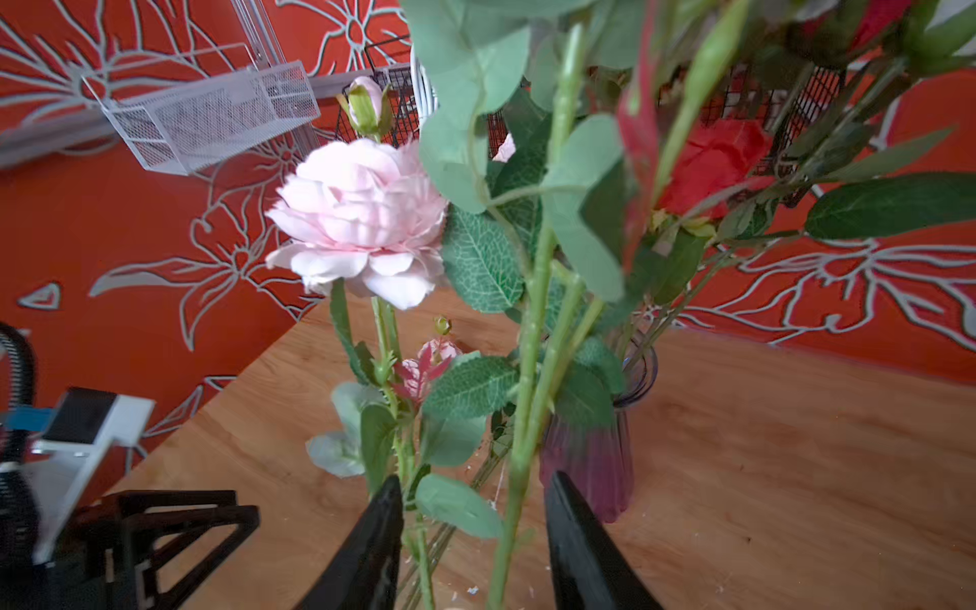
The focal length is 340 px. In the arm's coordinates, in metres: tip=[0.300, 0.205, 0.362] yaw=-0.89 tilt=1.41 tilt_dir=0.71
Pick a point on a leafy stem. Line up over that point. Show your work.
Leafy stem: at (520, 422)
Spot straight below the gripper: below the image
Gap right in the image ≈ 0.016 m
Gap up in the image ≈ 0.021 m
Image right, in the arm's axes = (cos(yaw), sin(yaw)) = (cos(-0.89), sin(-0.89)) = (0.629, -0.777)
Image up, in the arm's axes = (-sin(yaw), cos(yaw)) = (0.777, 0.629)
Move = gap right × image right + gap up × image up = 0.016 × (0.629, -0.777) + 0.021 × (0.777, 0.629) = (0.026, 0.001) m
Target = tip + move = (0.300, 0.205) + (0.026, 0.001) = (0.326, 0.206) m
Length of the move = √(0.026² + 0.001²) = 0.026 m
Lined up already (within 0.02 m)? 0.026 ≥ 0.02, so no
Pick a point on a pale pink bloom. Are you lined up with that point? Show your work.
Pale pink bloom: at (364, 216)
Spot straight below the gripper: below the image
Gap right in the image ≈ -0.023 m
Gap up in the image ≈ 0.056 m
Image right, in the arm's axes = (cos(yaw), sin(yaw)) = (cos(-0.89), sin(-0.89)) = (0.629, -0.777)
Image up, in the arm's axes = (-sin(yaw), cos(yaw)) = (0.777, 0.629)
Move = gap right × image right + gap up × image up = -0.023 × (0.629, -0.777) + 0.056 × (0.777, 0.629) = (0.029, 0.053) m
Target = tip + move = (0.300, 0.205) + (0.029, 0.053) = (0.329, 0.258) m
Length of the move = √(0.029² + 0.053²) = 0.060 m
Lined up (within 0.02 m)? 0.060 ≥ 0.02, so no
